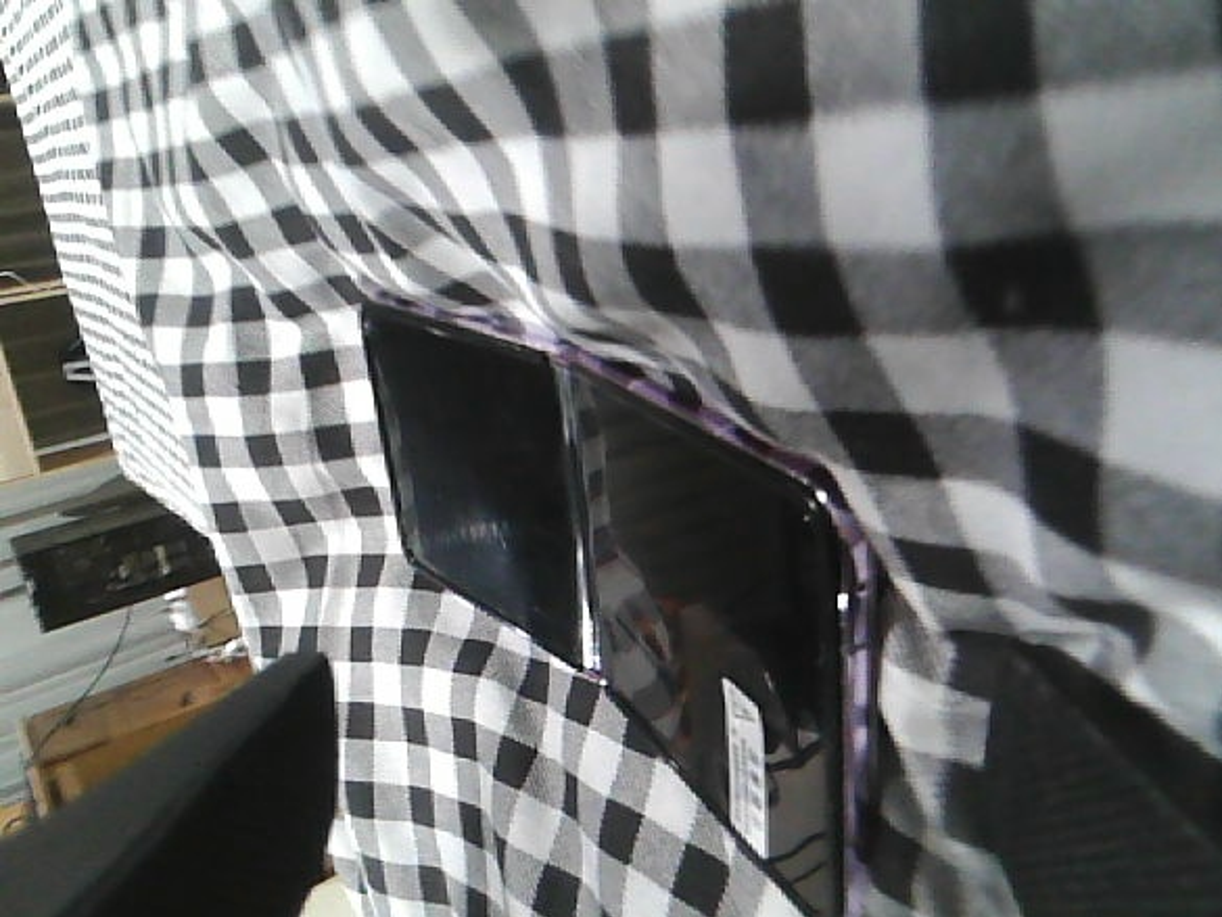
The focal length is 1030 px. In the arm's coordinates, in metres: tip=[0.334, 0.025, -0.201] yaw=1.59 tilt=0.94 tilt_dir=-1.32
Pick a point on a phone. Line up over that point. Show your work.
Phone: pixel (684, 558)
Spot straight below the gripper: (882, 611)
Offset right in the image ≈ -0.042 m
Offset up in the image ≈ -0.017 m (as if seen from straight overhead; perspective puts the point's pixel above the landing spot)
Image right, in the arm's axes = (cos(yaw), sin(yaw)) = (cos(1.59), sin(1.59)) = (-0.019, 1.000)
Image up, in the arm's axes = (-sin(yaw), cos(yaw)) = (-1.000, -0.019)
Move = offset right × image right + offset up × image up = -0.042 × (-0.019, 1.000) + (-0.017) × (-1.000, -0.019) = (0.018, -0.042) m
Goal = tip + move = (0.334, 0.025) + (0.018, -0.042) = (0.352, -0.017) m
Distance to move = √(0.018² + (-0.042)²) = 0.046 m
Lined up already (within 0.02 m)? 0.046 ≥ 0.02, so no
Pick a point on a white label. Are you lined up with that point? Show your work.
White label: pixel (744, 732)
Spot straight below the gripper: (882, 611)
Offset right in the image ≈ -0.019 m
Offset up in the image ≈ -0.035 m
Image right, in the arm's axes = (cos(yaw), sin(yaw)) = (cos(1.59), sin(1.59)) = (-0.019, 1.000)
Image up, in the arm's axes = (-sin(yaw), cos(yaw)) = (-1.000, -0.019)
Move = offset right × image right + offset up × image up = -0.019 × (-0.019, 1.000) + (-0.035) × (-1.000, -0.019) = (0.035, -0.018) m
Goal = tip + move = (0.334, 0.025) + (0.035, -0.018) = (0.369, 0.007) m
Distance to move = √(0.035² + (-0.018)²) = 0.039 m
Lined up (within 0.02 m)? 0.039 ≥ 0.02, so no
